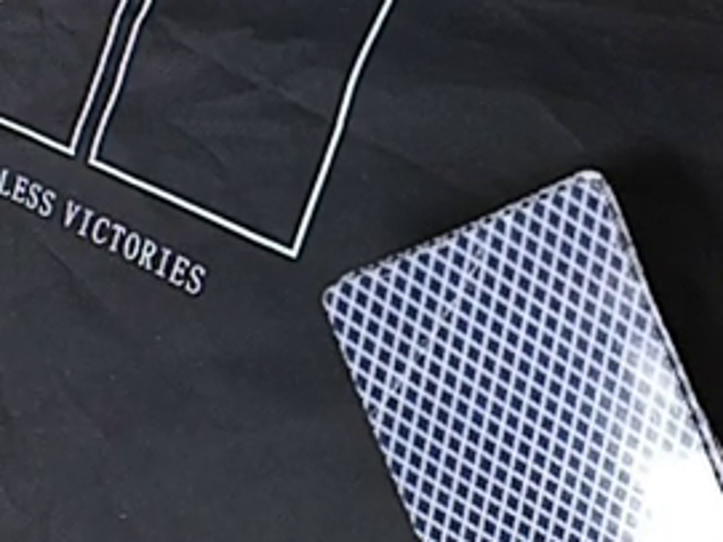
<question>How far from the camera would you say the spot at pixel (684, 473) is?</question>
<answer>~0.166 meters</answer>
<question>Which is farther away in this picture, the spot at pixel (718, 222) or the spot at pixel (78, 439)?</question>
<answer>The spot at pixel (78, 439)</answer>
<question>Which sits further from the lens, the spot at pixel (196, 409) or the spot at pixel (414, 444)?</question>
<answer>The spot at pixel (196, 409)</answer>
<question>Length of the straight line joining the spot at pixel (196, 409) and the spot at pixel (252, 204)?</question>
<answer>~0.055 meters</answer>
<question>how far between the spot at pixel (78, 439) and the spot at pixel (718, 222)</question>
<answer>~0.182 meters</answer>
